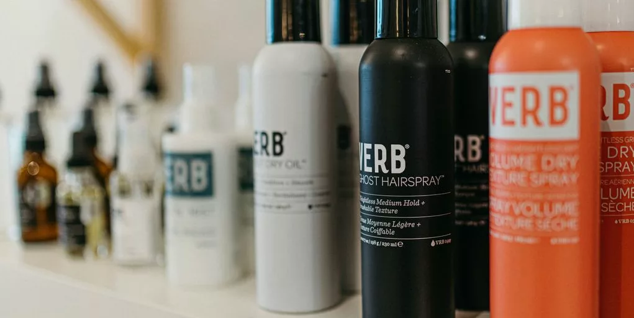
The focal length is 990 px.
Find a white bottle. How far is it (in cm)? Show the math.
Pixel: (200, 191)
Edge pixels: (199, 67), (202, 284)
Size in pixels = sqrt((202 - 199)**2 + (284 - 67)**2) = 217 px
Physical size ~ 15.7 cm
Depth = focal length * physical size / size in pixels = 990 * 15.7 / 217 = 71.6 cm
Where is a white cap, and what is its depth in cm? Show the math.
Pixel: (199, 99)
Edge pixels: (197, 131), (200, 65)
Size in pixels = sqrt((200 - 197)**2 + (131 - 65)**2) = 66 px
Physical size ~ 4.9 cm
Depth = focal length * physical size / size in pixels = 990 * 4.9 / 66 = 73.5 cm
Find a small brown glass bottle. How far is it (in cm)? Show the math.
Pixel: (36, 188)
Edge pixels: (33, 110), (38, 241)
Size in pixels = sqrt((38 - 33)**2 + (241 - 110)**2) = 131 px
Physical size ~ 11.3 cm
Depth = focal length * physical size / size in pixels = 990 * 11.3 / 131 = 85.4 cm
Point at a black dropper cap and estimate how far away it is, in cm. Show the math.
Pixel: (89, 128)
Edge pixels: (87, 107), (91, 148)
Size in pixels = sqrt((91 - 87)**2 + (148 - 107)**2) = 41 px
Physical size ~ 3.5 cm
Depth = focal length * physical size / size in pixels = 990 * 3.5 / 41 = 84.5 cm
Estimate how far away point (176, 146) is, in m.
0.709
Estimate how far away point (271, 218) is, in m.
0.654
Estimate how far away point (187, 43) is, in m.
0.943
